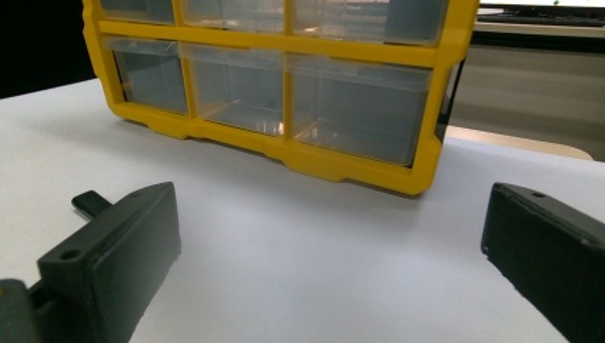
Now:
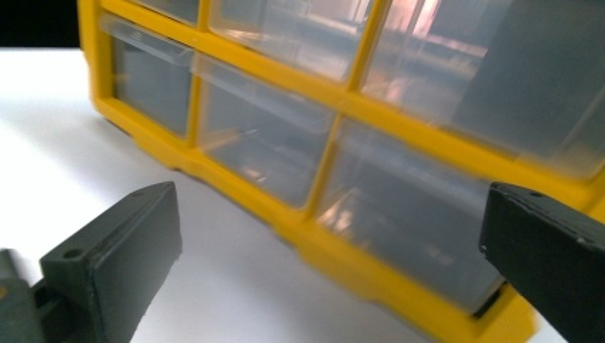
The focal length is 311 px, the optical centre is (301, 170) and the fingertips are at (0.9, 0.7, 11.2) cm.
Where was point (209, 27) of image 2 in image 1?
[183, 22]
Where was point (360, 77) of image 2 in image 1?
[290, 25]
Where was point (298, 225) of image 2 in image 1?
[282, 144]
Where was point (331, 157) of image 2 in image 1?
[289, 85]
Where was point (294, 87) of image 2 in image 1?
[249, 44]
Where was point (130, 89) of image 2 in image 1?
[136, 92]
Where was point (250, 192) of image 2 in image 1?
[244, 134]
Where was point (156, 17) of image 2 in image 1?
[143, 26]
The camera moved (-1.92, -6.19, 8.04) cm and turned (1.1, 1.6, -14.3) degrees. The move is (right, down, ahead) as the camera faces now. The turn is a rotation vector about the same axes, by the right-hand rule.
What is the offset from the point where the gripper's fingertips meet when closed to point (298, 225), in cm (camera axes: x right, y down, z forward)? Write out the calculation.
In image 1: (282, 144)
Lens distortion: small
Corrected for the turn = (282, 144) rotated by (-1.1, -1.6, 14.3) degrees = (280, 145)
Disparity in y = 145 - 225 = -80 px
Pixels from centre = 145 - 170 = -25 px
Depth = (focal length * move down - pixels from centre * move ahead) / disparity = (311 * (-6.19) - (-25) * 8.04) / (-80) = (-1925.09 - (-201)) / (-80) = -1724.09 / (-80) = 21.6 cm
Right of the camera = (x - centre x) * depth / focal length = (298 - 301) * 21.6 / 311 = -0.2 cm
Down from the camera = (y - centre y) * depth / focal length = (225 - 170) * 21.6 / 311 = 3.8 cm
From the fingertips = (right, down, depth) - fingertips = (-0.2, 3.8, 21.6) - (0.9, 0.7, 11.2) = (-1.1, 3.1, 10.4) cm
If I closed now, would that point be between the fingertips? no
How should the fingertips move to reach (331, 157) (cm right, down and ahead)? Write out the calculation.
In image 1: (289, 85)
Lens distortion: small
Corrected for the turn = (289, 85) rotated by (-1.1, -1.6, 14.3) degrees = (301, 90)
Disparity in y = 90 - 157 = -67 px
Pixels from centre = 90 - 170 = -80 px
Depth = (focal length * move down - pixels from centre * move ahead) / disparity = (311 * (-6.19) - (-80) * 8.04) / (-67) = (-1925.09 - (-643.2)) / (-67) = -1281.89 / (-67) = 19.1 cm
Right of the camera = (x - centre x) * depth / focal length = (331 - 301) * 19.1 / 311 = 1.8 cm
Down from the camera = (y - centre y) * depth / focal length = (157 - 170) * 19.1 / 311 = -0.8 cm
From the fingertips = (right, down, depth) - fingertips = (1.8, -0.8, 19.1) - (0.9, 0.7, 11.2) = (0.9, -1.5, 7.9) cm
If I closed now, would that point be between the fingertips? no
